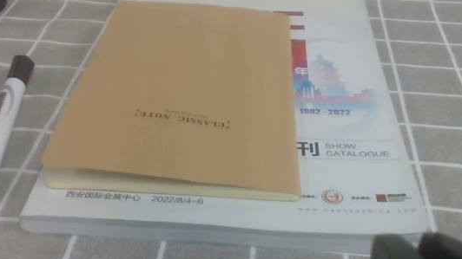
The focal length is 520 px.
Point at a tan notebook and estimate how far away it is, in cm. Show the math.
Pixel: (179, 108)
Edges: (73, 93), (292, 105)
Size in pixels = √((292 − 73)² + (105 − 93)²) = 219 px
Real size ≈ 13.9 cm
Depth = focal length × real size / size in pixels = 520 × 13.9 / 219 = 33.0 cm
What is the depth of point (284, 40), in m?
0.39
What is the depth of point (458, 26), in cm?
44.4
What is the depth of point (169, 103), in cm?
32.7
